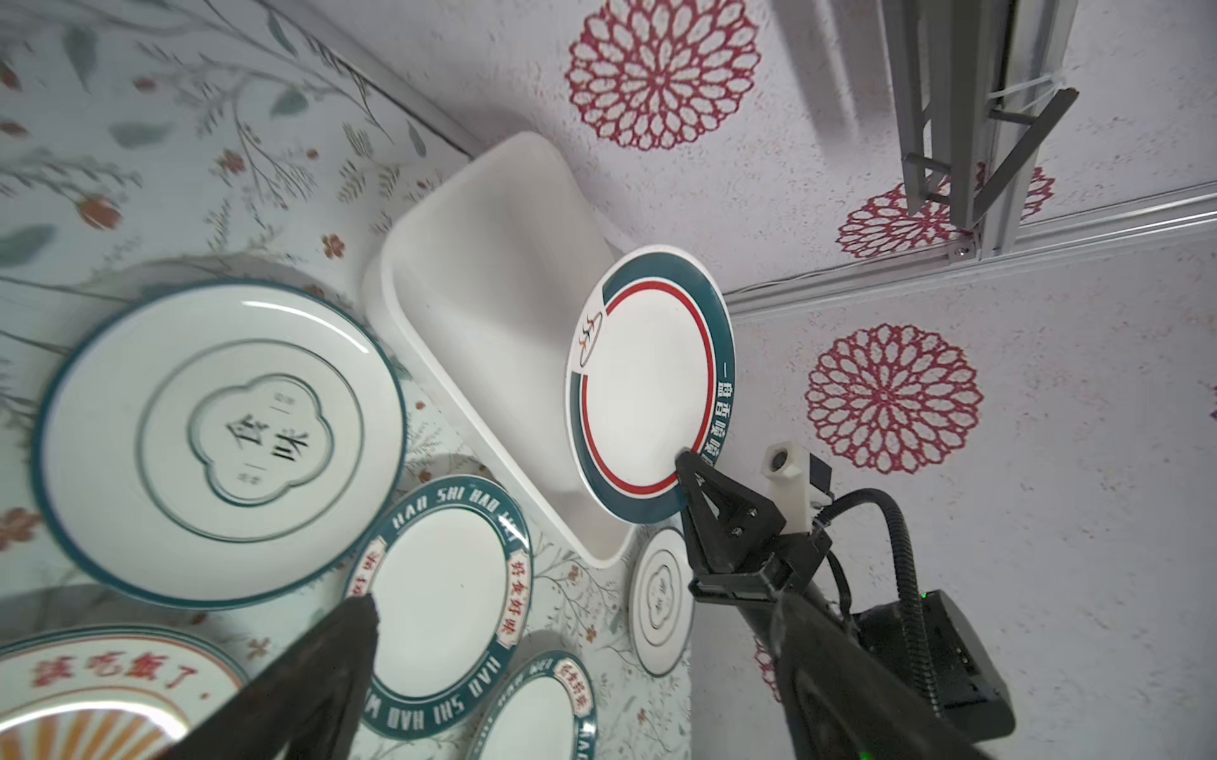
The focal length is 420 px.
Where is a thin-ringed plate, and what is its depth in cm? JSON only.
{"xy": [653, 344], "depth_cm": 28.3}
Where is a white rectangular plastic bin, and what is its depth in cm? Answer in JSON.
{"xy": [488, 267], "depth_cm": 39.7}
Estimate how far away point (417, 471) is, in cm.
35.2
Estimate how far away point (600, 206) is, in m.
0.56
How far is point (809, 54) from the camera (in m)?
0.35
